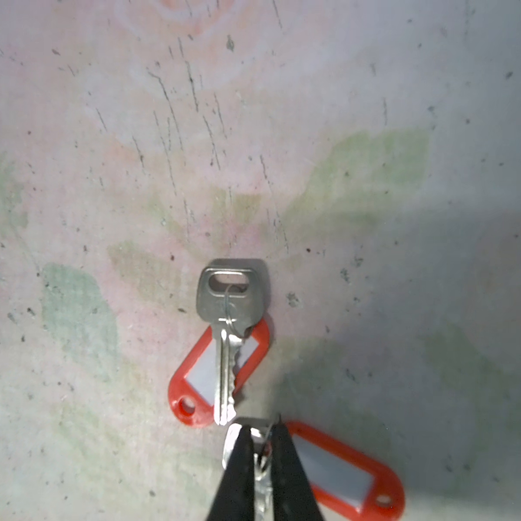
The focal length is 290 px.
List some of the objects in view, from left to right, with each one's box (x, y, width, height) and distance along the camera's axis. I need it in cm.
- red key tag: [168, 320, 102, 107]; 11.0 cm
- silver metal key: [196, 264, 68, 161]; 10.0 cm
- red key tag: [286, 422, 119, 99]; 9.9 cm

